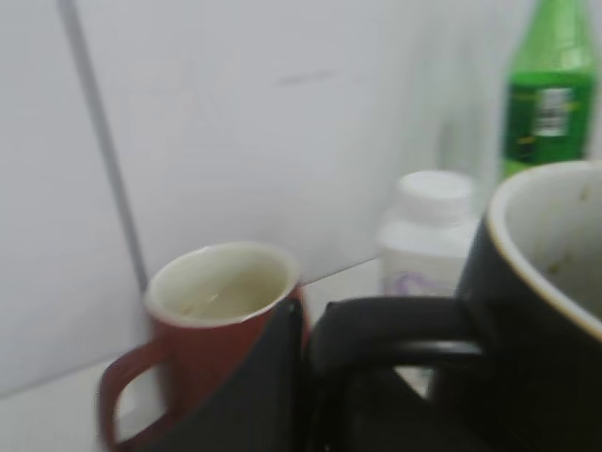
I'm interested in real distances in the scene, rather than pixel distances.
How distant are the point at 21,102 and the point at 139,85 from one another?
62 mm

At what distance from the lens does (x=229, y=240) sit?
13.42 inches

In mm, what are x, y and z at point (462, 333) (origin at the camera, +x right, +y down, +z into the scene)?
(26, 20, 76)

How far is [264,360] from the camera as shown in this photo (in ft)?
0.285

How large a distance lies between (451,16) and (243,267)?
10.52 inches

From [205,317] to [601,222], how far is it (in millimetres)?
216

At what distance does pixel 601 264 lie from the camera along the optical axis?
0.393 feet

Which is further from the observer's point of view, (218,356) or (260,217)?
(260,217)

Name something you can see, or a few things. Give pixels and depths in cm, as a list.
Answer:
- cup wall (545, 310): 6.8 cm

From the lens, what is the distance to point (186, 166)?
30.5 cm

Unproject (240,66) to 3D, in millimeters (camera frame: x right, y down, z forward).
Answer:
(-40, -93, 302)

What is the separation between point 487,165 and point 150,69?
1.087 ft

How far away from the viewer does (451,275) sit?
0.241 m

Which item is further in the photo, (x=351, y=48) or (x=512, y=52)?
(x=512, y=52)

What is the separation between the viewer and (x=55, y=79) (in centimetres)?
25.3

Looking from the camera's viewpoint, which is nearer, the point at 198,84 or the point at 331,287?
the point at 198,84

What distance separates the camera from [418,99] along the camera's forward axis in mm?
389

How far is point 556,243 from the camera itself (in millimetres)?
118
